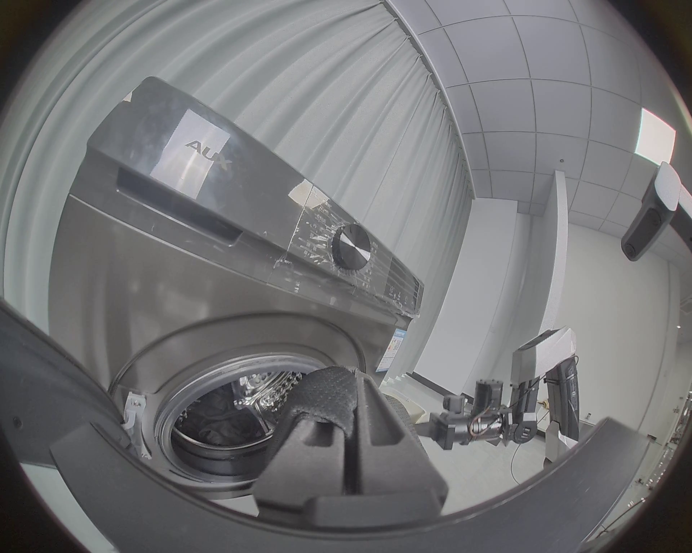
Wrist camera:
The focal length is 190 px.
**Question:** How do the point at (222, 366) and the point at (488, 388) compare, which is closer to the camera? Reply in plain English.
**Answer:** Of the point at (222, 366) and the point at (488, 388), the lower depth value goes to the point at (222, 366).

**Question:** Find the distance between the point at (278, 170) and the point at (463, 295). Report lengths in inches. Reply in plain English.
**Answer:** The real-world distance between the point at (278, 170) and the point at (463, 295) is approximately 106.9 inches.

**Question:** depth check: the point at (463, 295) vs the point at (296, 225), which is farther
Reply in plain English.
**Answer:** Between the point at (463, 295) and the point at (296, 225), the object deeper in the scene is the point at (463, 295).

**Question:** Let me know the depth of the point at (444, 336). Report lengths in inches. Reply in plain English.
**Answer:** The picture puts the point at (444, 336) at a depth of 89.5 inches.

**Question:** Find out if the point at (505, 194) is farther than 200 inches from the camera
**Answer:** No

